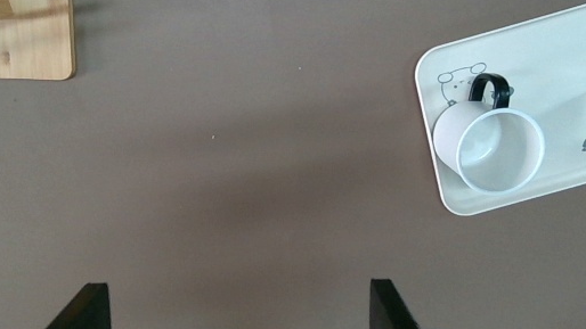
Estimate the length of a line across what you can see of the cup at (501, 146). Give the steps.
Physical size: about 11.0 cm
Edge pixels: (457, 104), (533, 176)
Size in the image = sqrt((533 - 457)^2 + (176 - 104)^2) = 105 px
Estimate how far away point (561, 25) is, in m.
0.514
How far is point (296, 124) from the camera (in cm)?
53.3
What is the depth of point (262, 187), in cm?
54.8
